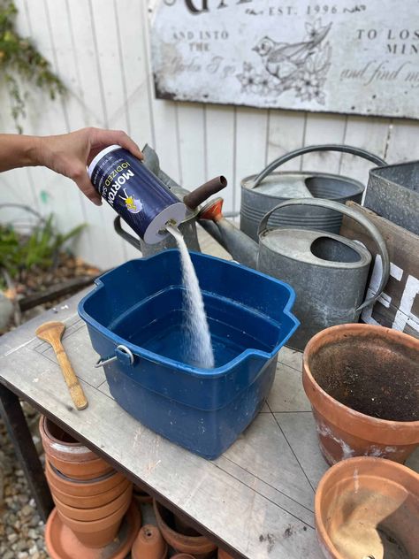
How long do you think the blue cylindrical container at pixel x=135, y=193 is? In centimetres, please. 15.9 centimetres
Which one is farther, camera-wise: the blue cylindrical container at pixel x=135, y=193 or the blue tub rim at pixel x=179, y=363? the blue cylindrical container
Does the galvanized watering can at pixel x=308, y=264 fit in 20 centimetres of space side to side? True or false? false
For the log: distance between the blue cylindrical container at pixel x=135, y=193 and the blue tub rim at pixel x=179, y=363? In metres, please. 0.277 metres
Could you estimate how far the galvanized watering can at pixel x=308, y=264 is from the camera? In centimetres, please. 89.4 centimetres
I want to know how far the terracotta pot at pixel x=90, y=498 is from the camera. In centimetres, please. 100.8 centimetres
